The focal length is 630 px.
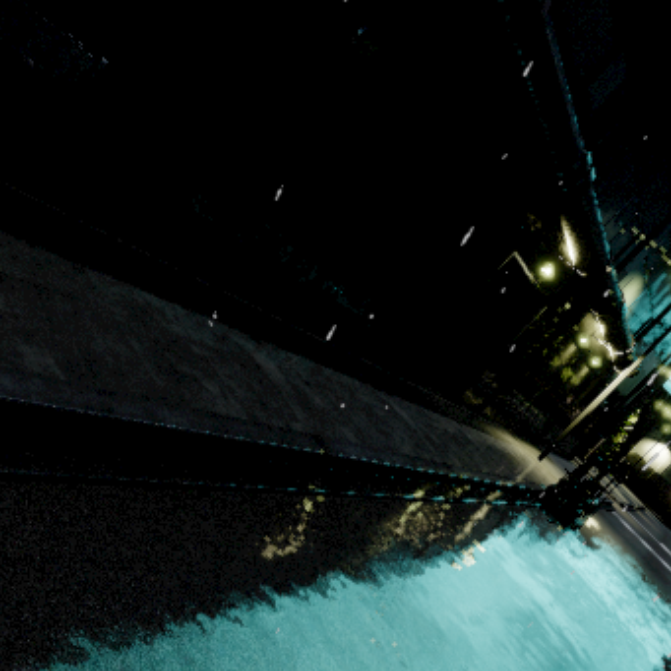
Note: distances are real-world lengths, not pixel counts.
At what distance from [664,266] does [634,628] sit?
1648cm

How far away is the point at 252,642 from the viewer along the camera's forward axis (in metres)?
4.37

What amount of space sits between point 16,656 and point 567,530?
58.4 feet

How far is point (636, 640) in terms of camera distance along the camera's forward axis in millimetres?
13603

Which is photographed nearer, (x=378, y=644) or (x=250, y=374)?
(x=378, y=644)

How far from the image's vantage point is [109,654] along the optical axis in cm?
345

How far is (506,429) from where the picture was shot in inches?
1053

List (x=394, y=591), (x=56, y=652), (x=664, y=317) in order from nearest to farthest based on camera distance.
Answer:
1. (x=56, y=652)
2. (x=394, y=591)
3. (x=664, y=317)

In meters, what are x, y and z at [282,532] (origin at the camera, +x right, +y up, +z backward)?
(-0.47, -1.80, -5.87)

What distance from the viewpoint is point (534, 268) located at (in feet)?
58.4

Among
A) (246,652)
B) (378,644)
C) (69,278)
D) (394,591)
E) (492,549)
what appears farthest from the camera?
(492,549)

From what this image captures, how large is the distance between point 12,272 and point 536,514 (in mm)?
15095

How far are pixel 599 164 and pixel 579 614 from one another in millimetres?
10910

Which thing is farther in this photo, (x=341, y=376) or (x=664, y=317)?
(x=664, y=317)

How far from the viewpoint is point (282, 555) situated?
5.54 m

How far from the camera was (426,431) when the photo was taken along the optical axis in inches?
520

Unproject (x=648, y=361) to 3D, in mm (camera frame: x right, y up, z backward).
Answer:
(19091, -1555, -37578)

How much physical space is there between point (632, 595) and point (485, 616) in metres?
12.9

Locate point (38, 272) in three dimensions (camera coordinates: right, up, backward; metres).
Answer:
(-2.65, 0.57, -5.75)

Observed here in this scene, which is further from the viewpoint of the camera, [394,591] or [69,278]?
[394,591]

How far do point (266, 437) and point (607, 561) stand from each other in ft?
56.5

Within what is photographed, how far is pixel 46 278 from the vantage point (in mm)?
5769

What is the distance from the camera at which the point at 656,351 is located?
122 feet
